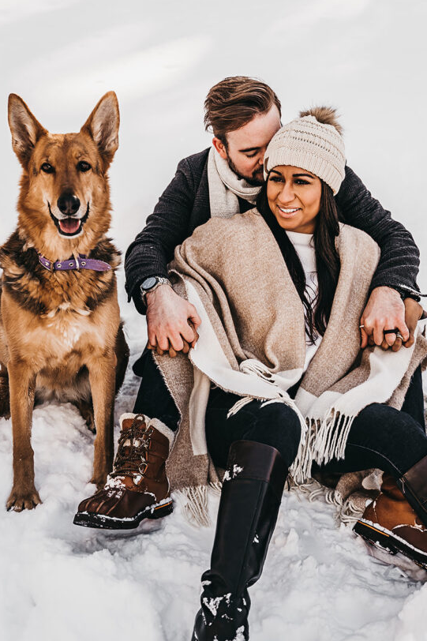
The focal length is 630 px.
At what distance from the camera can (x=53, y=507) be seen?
224 cm

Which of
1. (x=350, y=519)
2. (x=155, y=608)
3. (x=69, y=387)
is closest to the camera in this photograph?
(x=155, y=608)

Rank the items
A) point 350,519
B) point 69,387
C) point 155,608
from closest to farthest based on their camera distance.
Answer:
point 155,608 < point 350,519 < point 69,387

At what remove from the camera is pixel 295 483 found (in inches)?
94.0

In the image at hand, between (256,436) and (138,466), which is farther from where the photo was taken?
(138,466)

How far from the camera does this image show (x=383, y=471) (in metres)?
2.20

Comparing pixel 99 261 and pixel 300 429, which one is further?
pixel 99 261

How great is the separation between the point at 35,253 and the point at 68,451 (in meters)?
0.82

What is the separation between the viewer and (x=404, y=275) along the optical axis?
99.3 inches

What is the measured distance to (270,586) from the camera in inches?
79.2

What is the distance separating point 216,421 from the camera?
225cm

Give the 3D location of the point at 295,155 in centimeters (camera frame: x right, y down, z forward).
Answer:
(31, -62, 237)

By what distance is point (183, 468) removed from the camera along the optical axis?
7.62 feet

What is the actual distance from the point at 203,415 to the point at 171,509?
1.22 ft

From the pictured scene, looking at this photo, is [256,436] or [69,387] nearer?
[256,436]

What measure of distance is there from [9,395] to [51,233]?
689mm

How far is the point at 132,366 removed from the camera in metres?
3.11

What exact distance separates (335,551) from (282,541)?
0.62 ft

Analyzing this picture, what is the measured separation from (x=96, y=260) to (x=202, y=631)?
143 centimetres

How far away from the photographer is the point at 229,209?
281cm

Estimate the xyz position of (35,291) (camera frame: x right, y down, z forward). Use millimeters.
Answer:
(-671, -108, 2386)

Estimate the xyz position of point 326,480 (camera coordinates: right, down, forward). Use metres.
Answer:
(0.44, 0.63, 2.45)

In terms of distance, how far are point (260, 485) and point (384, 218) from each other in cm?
151
